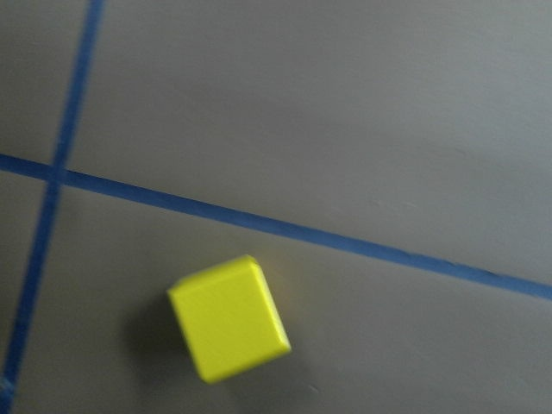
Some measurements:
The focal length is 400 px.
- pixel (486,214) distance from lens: 27.7 cm
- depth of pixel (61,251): 25.2 cm
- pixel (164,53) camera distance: 26.2 cm
